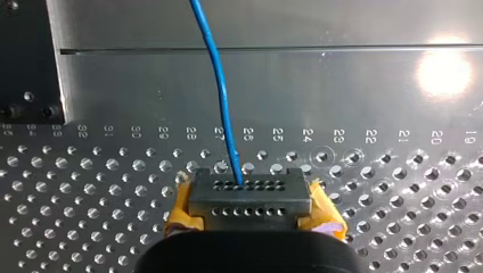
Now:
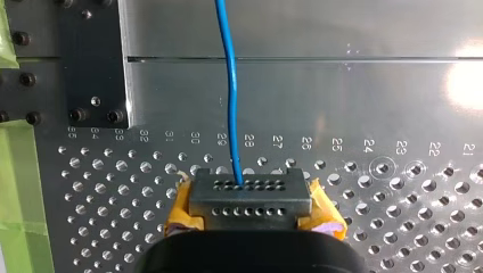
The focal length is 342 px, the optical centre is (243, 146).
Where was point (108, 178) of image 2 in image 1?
[49, 176]
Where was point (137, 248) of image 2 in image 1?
[84, 247]
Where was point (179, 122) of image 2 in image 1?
[118, 116]
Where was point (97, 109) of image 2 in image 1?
[31, 105]
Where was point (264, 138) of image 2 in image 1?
[206, 130]
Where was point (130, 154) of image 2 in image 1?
[69, 150]
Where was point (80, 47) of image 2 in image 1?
[9, 40]
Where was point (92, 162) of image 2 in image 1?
[32, 160]
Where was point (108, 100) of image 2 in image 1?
[42, 95]
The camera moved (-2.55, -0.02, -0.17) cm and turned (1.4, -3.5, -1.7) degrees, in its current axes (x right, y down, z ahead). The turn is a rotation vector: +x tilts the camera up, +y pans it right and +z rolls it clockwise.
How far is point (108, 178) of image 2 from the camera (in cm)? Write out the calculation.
Same point in image 1: (49, 176)
Lens distortion: small
With the camera's turn undone = (49, 176) rotated by (-1.4, 3.5, 1.7) degrees = (74, 178)
Shift in x = 74 - 108 = -34 px
Pixels from centre = 74 - 243 = -169 px
Depth = (focal length * move right - pixels from centre * move ahead) / shift = (342 * (-2.55) - (-169) * (-0.17)) / (-34) = (-872.1 - 28.73) / (-34) = -900.83 / (-34) = 26.5 cm
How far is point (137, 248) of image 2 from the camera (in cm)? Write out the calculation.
Same point in image 1: (84, 247)
Lens distortion: small
With the camera's turn undone = (84, 247) rotated by (-1.4, 3.5, 1.7) degrees = (105, 249)
Shift in x = 105 - 137 = -32 px
Pixels from centre = 105 - 243 = -138 px
Depth = (focal length * move right - pixels from centre * move ahead) / shift = (342 * (-2.55) - (-138) * (-0.17)) / (-32) = (-872.1 - 23.46) / (-32) = -895.56 / (-32) = 28.0 cm
